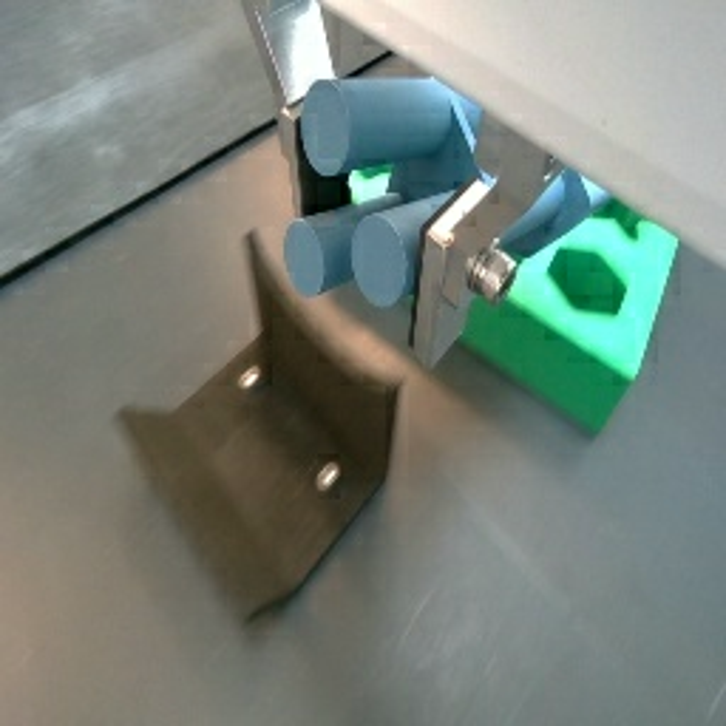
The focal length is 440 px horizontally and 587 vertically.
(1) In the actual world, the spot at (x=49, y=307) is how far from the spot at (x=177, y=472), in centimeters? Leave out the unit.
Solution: 17.8
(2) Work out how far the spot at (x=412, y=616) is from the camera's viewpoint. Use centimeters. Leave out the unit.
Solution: 23.8
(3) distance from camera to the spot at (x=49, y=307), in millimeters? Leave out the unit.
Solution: 331
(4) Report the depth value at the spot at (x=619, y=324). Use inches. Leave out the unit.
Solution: 10.8
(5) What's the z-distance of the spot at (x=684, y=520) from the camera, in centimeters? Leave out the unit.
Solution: 26.8
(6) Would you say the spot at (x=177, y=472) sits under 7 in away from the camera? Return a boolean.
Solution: False
